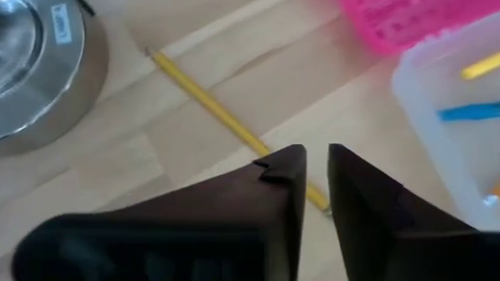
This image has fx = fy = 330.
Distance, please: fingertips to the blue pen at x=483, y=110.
About 7.8 in from the blue pen at x=483, y=110.
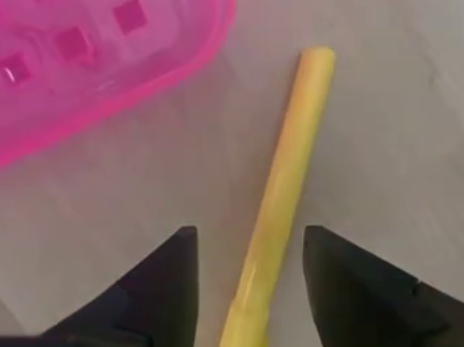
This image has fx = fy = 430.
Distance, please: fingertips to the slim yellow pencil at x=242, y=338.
About 1.3 in from the slim yellow pencil at x=242, y=338.
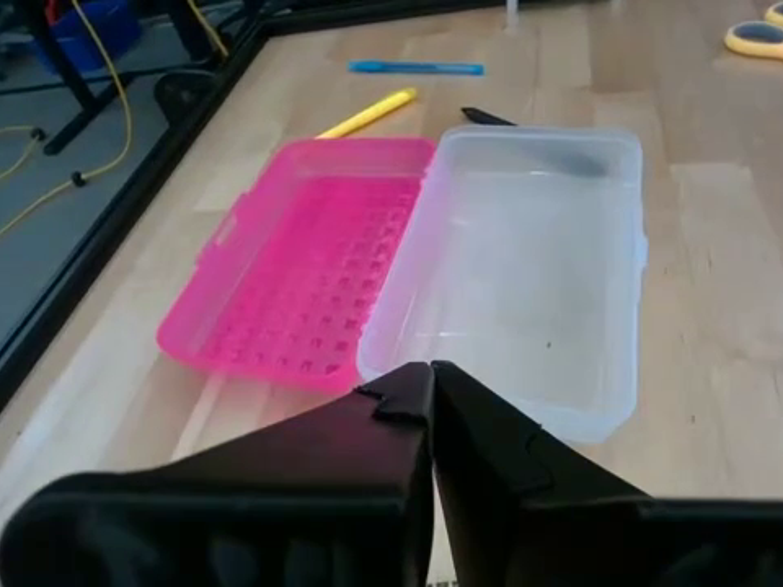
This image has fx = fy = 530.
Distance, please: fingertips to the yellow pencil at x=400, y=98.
About 17.3 in from the yellow pencil at x=400, y=98.
